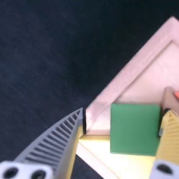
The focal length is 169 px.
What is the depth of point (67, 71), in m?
0.128
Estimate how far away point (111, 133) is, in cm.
12.4
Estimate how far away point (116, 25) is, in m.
0.115
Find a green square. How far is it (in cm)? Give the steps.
Position in the image: (135, 128)
Opposite edges: (134, 154), (136, 104)
Apparent span = √((136 - 134)² + (154 - 104)²) = 50 px
Physical span ≈ 3.7 cm
Depth = focal length × physical span / apparent span = 169 × 3.7 / 50 = 12.5 cm
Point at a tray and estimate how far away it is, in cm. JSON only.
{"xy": [139, 59], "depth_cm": 11.7}
